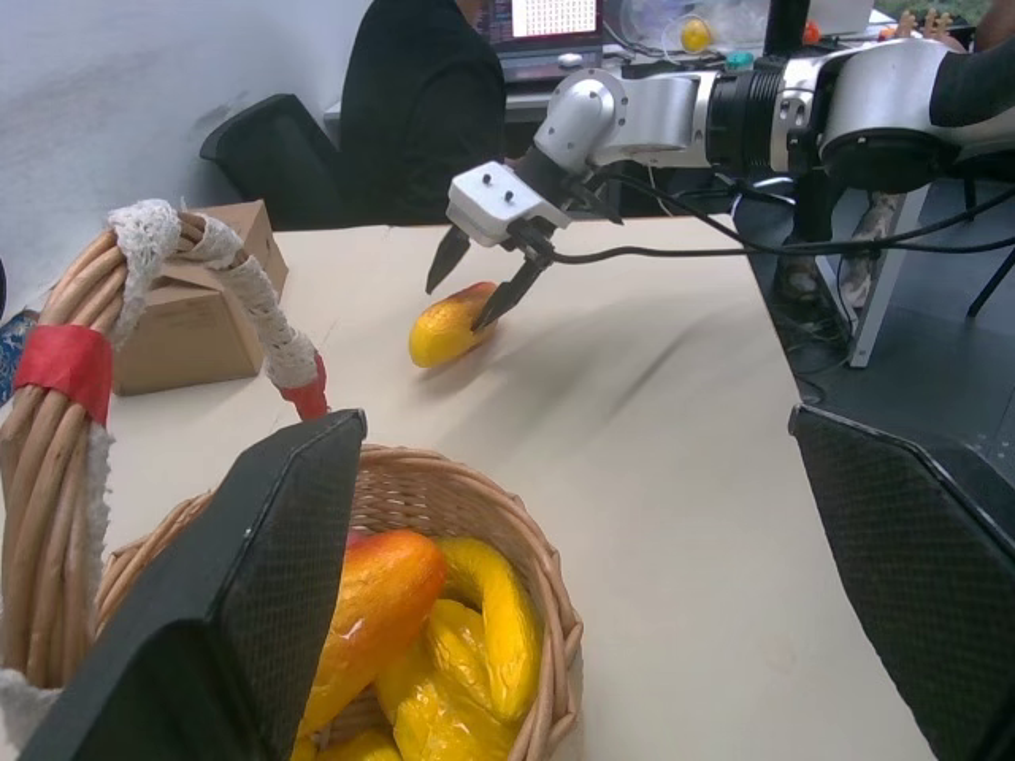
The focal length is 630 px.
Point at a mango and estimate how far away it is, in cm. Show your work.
Position in the image: (441, 336)
Edge pixels: (442, 299), (468, 350)
Apparent size = sqrt((468 - 442)**2 + (350 - 299)**2) = 57 px
Real size ~ 4.6 cm
Distance from the camera = focal length * real size / apparent size = 630 * 4.6 / 57 = 50.8 cm
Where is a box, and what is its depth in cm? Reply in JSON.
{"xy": [192, 340], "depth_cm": 51.9}
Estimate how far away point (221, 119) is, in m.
0.937
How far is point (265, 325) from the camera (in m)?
0.223
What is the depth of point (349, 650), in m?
0.242
